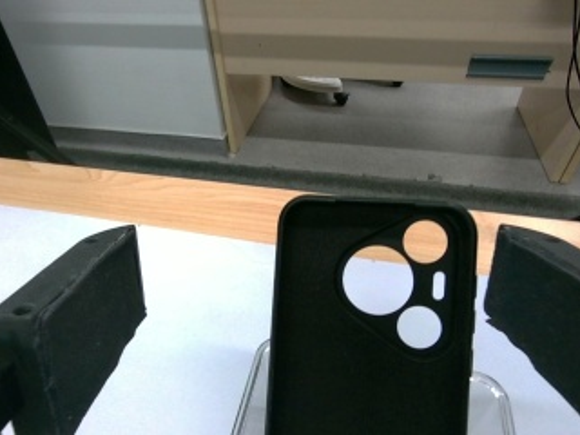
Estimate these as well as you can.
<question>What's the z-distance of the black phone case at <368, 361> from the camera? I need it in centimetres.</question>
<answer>About 16.1 centimetres</answer>
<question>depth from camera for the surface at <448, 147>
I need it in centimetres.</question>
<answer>About 156.1 centimetres</answer>
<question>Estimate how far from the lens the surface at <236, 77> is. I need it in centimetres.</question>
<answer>About 148.1 centimetres</answer>
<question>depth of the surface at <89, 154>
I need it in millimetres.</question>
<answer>About 1618 millimetres</answer>
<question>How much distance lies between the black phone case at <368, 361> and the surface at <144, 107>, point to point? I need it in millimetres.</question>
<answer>About 1547 millimetres</answer>
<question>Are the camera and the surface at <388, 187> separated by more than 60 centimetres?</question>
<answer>Yes</answer>
